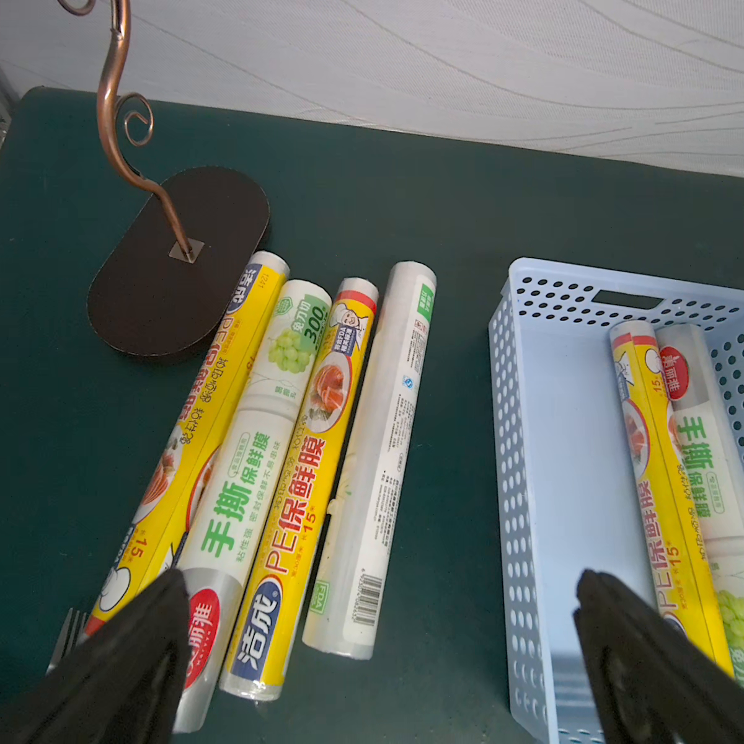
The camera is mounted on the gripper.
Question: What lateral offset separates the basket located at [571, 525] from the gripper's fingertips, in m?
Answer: right by 0.156 m

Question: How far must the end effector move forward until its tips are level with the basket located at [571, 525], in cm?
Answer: 19.8 cm

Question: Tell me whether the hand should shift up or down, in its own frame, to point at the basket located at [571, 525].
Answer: down

